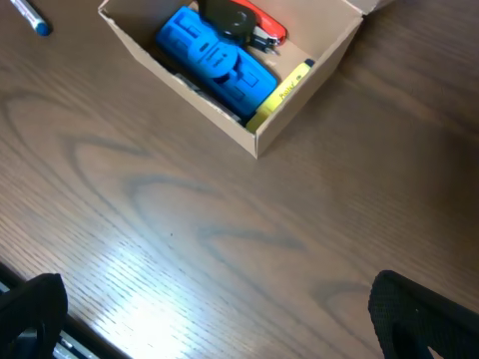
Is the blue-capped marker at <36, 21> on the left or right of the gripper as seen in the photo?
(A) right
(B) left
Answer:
B
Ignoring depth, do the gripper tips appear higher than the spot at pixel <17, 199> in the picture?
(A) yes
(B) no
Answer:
B
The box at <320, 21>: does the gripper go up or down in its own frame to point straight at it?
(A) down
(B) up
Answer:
B
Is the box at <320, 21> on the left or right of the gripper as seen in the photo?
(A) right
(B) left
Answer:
A
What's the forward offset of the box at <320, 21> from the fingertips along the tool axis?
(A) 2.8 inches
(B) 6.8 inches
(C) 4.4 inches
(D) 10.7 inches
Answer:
D
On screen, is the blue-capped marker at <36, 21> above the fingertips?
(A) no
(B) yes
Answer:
B
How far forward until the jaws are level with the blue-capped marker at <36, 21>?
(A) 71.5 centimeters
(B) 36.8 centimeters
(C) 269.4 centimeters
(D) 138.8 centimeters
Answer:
B
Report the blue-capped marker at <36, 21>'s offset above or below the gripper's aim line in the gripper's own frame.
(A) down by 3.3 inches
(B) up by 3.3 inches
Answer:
B
